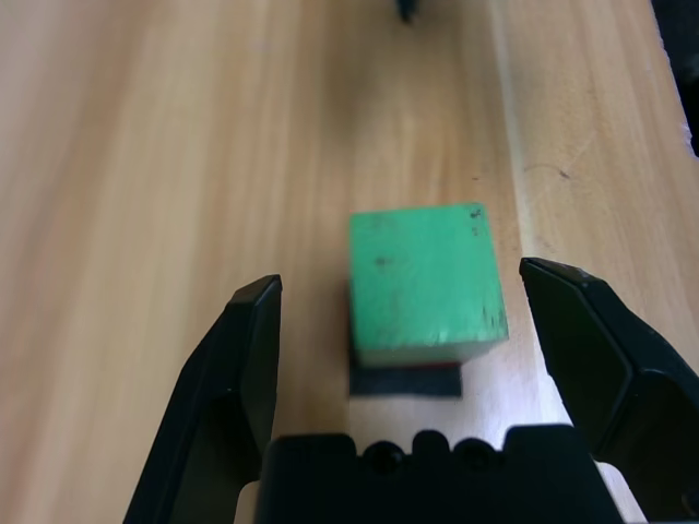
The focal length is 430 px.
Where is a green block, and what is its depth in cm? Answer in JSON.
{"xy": [428, 306], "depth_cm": 12.9}
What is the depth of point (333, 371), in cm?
19.1
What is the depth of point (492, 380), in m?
0.187
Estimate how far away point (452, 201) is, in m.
0.214
